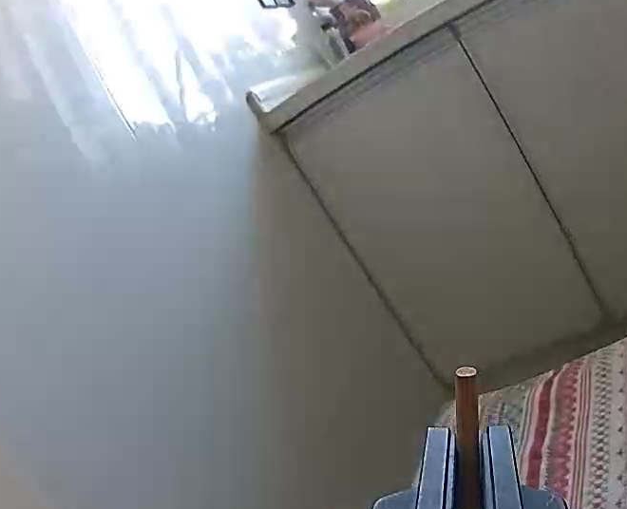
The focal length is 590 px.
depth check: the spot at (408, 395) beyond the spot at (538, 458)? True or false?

true

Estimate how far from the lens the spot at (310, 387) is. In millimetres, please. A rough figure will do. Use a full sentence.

The distance between the camera and the spot at (310, 387) comes out to 922 millimeters.

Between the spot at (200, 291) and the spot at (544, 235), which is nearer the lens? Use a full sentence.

Measured from the camera, the closer of the spot at (544, 235) and the spot at (200, 291) is the spot at (200, 291).

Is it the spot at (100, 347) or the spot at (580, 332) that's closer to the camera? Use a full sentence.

Comparing the spot at (100, 347) with the spot at (580, 332), the nearer to the camera is the spot at (100, 347).

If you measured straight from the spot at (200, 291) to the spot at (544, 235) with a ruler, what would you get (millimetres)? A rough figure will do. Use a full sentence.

The distance separating the spot at (200, 291) and the spot at (544, 235) is roughly 620 millimeters.

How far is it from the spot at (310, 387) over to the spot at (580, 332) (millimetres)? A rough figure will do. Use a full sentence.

The actual distance between the spot at (310, 387) and the spot at (580, 332) is close to 558 millimeters.

